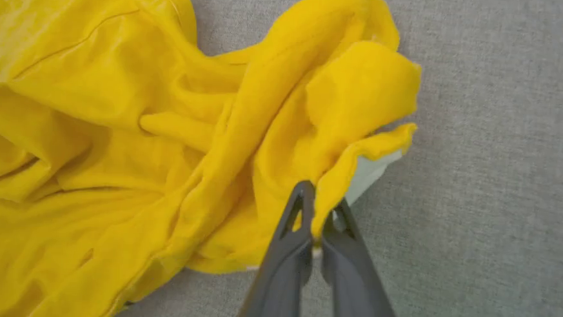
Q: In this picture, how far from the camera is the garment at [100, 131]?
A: 0.173 meters, roughly.
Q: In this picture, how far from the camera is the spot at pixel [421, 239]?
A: 0.131 meters, roughly.
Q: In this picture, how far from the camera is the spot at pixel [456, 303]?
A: 0.123 meters, roughly.
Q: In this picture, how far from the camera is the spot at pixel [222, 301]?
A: 0.156 meters, roughly.
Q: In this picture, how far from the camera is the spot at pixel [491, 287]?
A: 0.120 meters, roughly.
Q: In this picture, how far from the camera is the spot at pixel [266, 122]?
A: 0.131 meters, roughly.
